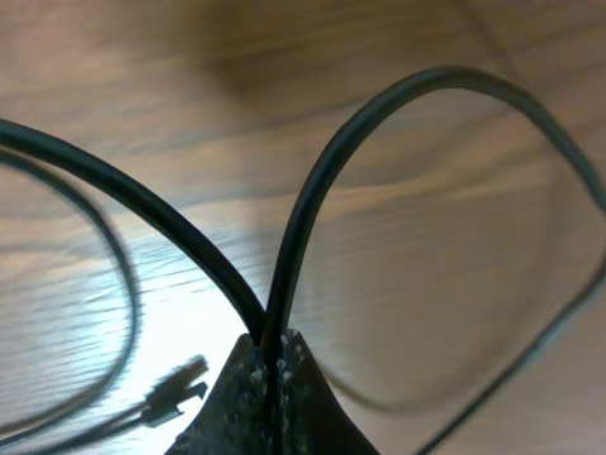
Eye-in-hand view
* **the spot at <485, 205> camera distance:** 0.21 m
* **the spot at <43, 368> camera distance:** 0.19 m
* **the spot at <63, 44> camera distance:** 0.16 m
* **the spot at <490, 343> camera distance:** 0.23 m
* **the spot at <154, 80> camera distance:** 0.17 m
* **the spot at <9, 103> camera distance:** 0.16 m
